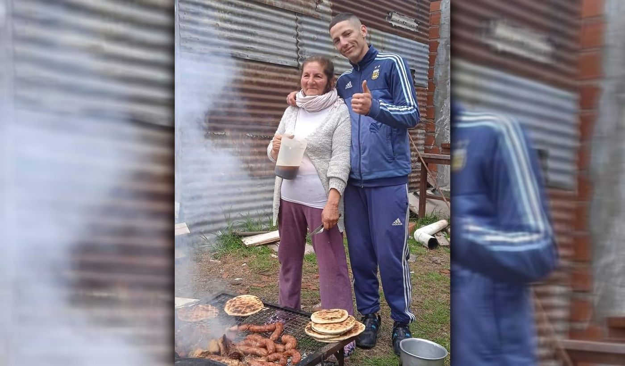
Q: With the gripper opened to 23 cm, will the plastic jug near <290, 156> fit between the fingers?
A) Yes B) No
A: A
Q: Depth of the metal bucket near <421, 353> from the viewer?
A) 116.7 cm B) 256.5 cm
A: B
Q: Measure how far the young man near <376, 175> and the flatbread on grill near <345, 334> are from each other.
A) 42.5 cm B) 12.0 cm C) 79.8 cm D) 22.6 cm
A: C
